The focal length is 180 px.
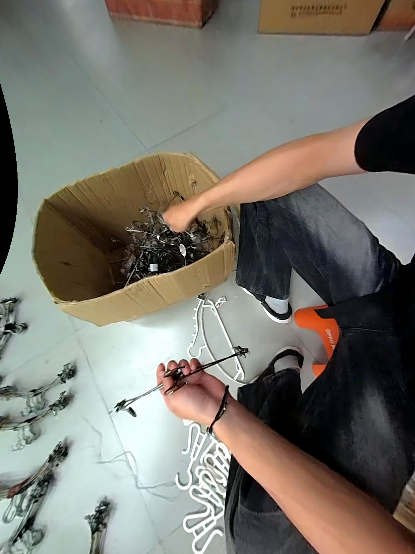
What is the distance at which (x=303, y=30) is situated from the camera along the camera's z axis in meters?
1.292

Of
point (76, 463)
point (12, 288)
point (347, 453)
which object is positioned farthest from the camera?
point (12, 288)

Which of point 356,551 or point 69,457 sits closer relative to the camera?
point 356,551

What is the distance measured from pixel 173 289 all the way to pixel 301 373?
1.937 feet

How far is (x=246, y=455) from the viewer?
0.787 feet

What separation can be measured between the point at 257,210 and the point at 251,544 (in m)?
0.549

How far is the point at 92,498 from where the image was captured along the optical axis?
617 millimetres

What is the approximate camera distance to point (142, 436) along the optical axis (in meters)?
0.677

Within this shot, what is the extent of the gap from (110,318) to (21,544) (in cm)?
77.8

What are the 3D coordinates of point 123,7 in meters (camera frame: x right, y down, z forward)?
(-0.744, -2.393, 1.613)

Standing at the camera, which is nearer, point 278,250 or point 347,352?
point 347,352

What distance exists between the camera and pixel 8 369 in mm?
759

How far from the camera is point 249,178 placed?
1.149 feet

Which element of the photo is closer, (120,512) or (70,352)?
(120,512)

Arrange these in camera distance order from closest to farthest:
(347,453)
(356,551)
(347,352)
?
1. (356,551)
2. (347,453)
3. (347,352)

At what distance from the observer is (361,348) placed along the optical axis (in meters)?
0.367

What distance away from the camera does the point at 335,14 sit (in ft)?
4.249

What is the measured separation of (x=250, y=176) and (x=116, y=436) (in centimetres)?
94.2

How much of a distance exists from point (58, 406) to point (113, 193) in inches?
32.63

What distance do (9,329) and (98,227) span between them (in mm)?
600

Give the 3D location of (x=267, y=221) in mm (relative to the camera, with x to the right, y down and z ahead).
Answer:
(148, -135, 445)

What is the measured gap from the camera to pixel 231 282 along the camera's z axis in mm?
809

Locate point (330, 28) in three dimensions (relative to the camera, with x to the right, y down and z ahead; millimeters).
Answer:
(941, -1891, 1383)
